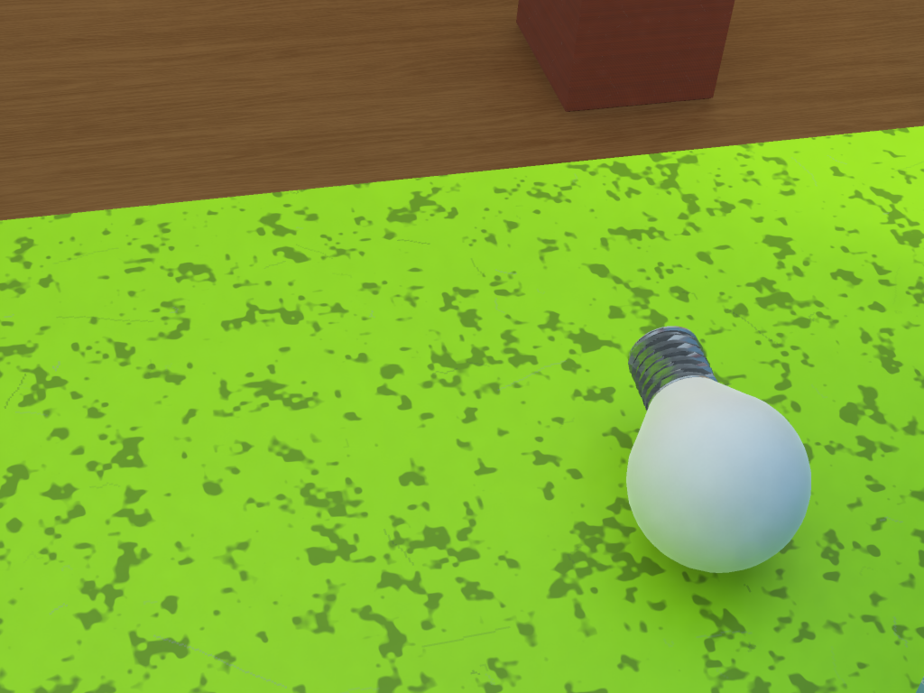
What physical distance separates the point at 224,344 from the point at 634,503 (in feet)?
0.54

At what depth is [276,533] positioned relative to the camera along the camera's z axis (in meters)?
0.49

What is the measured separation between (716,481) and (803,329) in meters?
0.15

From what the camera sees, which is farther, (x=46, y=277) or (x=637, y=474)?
(x=46, y=277)

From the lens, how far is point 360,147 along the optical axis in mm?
2063

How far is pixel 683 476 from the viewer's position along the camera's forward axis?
0.46m

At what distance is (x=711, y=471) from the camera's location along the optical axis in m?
0.46

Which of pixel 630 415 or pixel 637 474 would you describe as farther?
pixel 630 415

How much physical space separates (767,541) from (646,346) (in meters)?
0.08

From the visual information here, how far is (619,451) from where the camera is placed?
1.745ft

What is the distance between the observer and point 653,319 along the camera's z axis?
1.915 ft

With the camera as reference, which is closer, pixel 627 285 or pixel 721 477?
pixel 721 477

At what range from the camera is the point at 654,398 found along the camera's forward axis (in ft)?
1.65

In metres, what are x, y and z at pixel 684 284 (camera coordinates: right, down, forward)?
(0.086, -0.024, 0.600)

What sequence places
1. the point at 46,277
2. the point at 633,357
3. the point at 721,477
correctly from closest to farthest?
the point at 721,477 → the point at 633,357 → the point at 46,277

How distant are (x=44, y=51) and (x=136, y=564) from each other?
1.82m

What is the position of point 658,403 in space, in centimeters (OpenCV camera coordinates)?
(6.2, 1.8, 49.3)

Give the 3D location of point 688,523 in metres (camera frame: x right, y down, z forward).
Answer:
(0.067, 0.053, 0.463)

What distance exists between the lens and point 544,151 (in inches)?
82.30

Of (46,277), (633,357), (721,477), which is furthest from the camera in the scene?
(46,277)

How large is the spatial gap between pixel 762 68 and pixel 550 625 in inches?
75.77

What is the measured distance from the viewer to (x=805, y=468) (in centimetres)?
47.2
